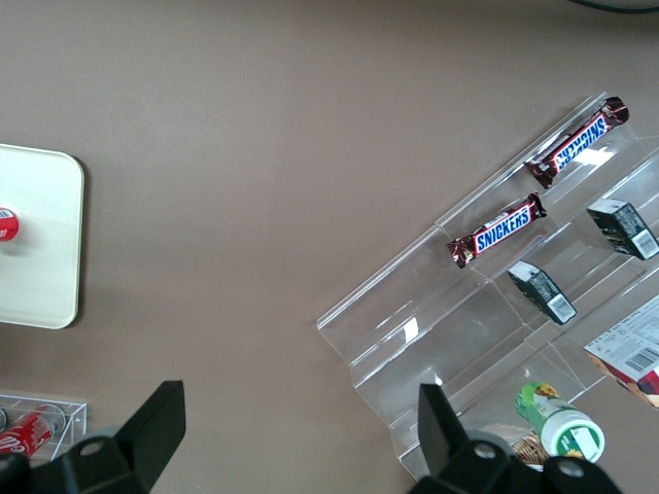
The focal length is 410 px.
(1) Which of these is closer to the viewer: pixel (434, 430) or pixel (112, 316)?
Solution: Pixel (434, 430).
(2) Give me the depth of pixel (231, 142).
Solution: About 58.5 cm.
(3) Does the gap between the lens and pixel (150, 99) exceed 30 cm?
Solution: Yes.
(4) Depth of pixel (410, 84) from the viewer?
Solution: About 57.3 cm.
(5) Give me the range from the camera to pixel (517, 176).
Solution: About 58.2 cm.
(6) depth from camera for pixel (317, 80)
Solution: About 57.1 cm.
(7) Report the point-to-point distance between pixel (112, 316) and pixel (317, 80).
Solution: About 46.3 cm.
